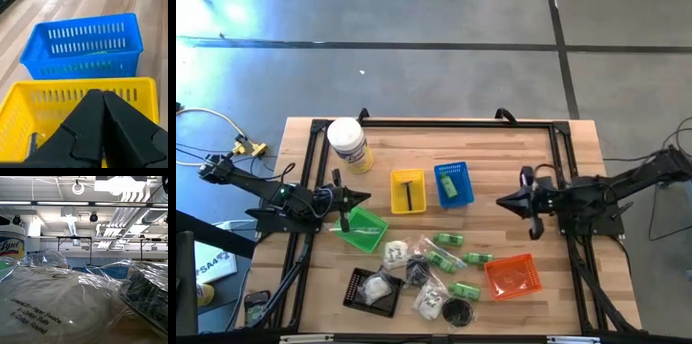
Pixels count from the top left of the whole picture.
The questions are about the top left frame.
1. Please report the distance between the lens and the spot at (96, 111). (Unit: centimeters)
8.6 centimeters
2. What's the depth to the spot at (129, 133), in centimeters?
7.2 centimeters
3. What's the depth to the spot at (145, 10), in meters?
0.575 meters
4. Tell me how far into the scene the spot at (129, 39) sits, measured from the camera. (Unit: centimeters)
43.5 centimeters
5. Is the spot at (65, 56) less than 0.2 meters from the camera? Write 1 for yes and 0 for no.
0
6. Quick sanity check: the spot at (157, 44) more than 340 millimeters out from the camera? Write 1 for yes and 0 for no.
1
